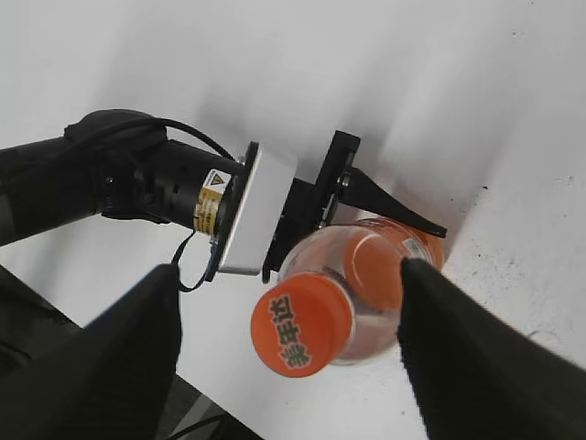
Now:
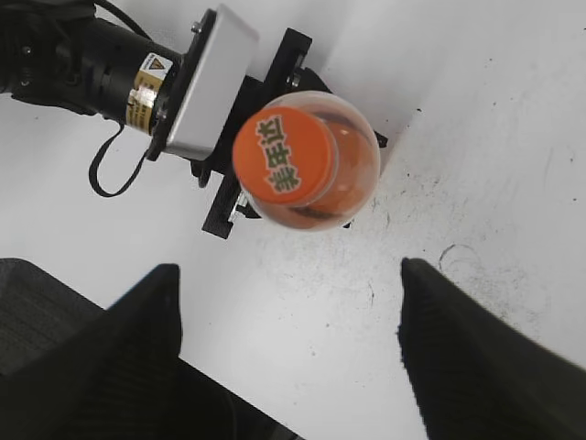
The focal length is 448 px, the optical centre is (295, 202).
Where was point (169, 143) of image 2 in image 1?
[221, 268]
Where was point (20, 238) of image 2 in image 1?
hidden
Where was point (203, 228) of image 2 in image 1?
hidden
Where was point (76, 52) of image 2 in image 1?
[150, 176]
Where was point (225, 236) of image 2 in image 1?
hidden
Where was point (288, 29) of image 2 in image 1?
[337, 131]
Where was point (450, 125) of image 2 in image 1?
[520, 202]
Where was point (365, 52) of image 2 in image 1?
[423, 133]
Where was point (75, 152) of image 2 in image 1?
[163, 240]
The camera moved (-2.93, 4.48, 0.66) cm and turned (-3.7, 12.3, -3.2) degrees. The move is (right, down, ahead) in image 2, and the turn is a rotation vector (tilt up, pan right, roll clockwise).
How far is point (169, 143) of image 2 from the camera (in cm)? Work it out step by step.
Match in image 1: (221, 268)
Lens distortion: small
With the camera's turn undone = (221, 268) rotated by (3.7, -12.3, 3.2) degrees = (115, 235)
Shift in y = 235 - 143 = 92 px
Pixels from centre = 235 - 202 = 33 px
Depth = (focal length × move down - pixels from centre × move ahead) / shift = (448 × 4.48 - 33 × 0.66) / 92 = (2007.04 - 21.78) / 92 = 1985.26 / 92 = 21.6 cm
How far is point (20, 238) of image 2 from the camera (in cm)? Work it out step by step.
Match in image 1: hidden, so can't triangulate
Estimated depth ≈ 42.3 cm
